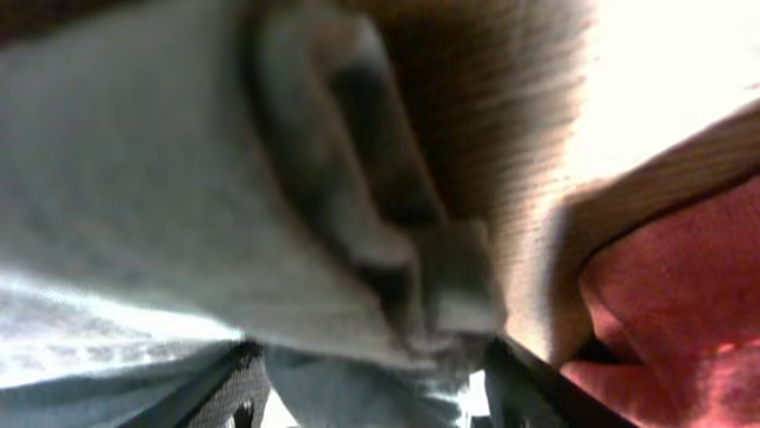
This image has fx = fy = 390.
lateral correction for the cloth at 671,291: Right.
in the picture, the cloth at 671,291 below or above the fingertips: Above.
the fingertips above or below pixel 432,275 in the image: Below.
